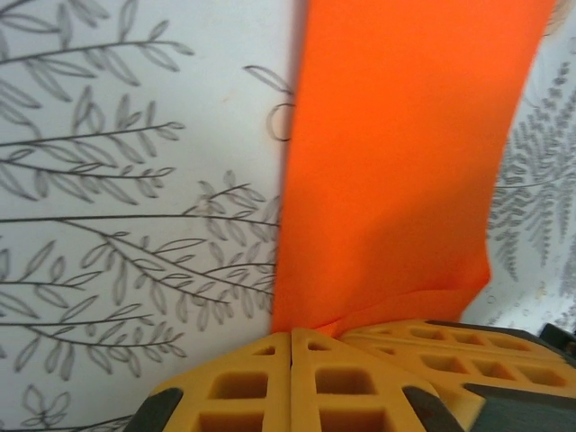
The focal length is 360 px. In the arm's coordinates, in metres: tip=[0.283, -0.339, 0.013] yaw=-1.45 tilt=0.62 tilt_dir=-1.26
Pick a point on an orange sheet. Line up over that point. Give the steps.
Orange sheet: pixel (410, 83)
Going straight down, the gripper lands at: (286, 343)
Error right in the picture ≈ 0.039 m
Error up in the picture ≈ 0.066 m
Picture right, in the arm's axes = (cos(yaw), sin(yaw)) = (cos(-1.45), sin(-1.45)) = (0.121, -0.993)
Picture up, in the arm's axes = (-sin(yaw), cos(yaw)) = (0.993, 0.121)
Move = error right × picture right + error up × picture up = 0.039 × (0.121, -0.993) + 0.066 × (0.993, 0.121) = (0.070, -0.031) m
Target = tip + move = (0.283, -0.339) + (0.070, -0.031) = (0.353, -0.370) m
Length of the move = √(0.070² + (-0.031)²) = 0.077 m
Lined up before the move (within 0.02 m)? 0.077 ≥ 0.02, so no
